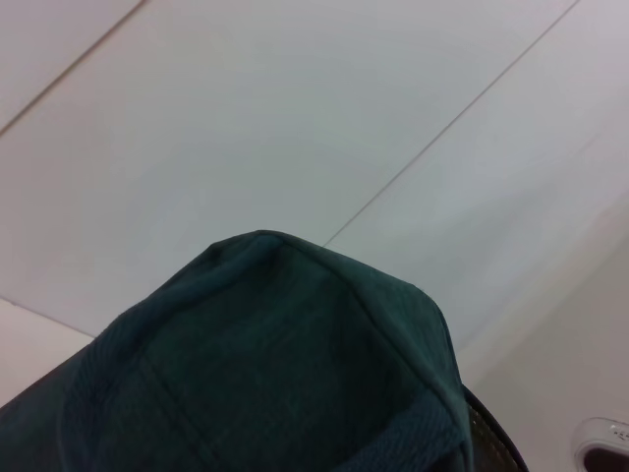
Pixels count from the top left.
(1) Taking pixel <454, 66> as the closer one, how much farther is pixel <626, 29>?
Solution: 19.1 cm
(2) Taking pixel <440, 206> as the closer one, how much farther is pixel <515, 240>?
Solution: 25.3 cm
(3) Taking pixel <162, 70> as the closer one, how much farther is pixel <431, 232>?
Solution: 40.9 cm
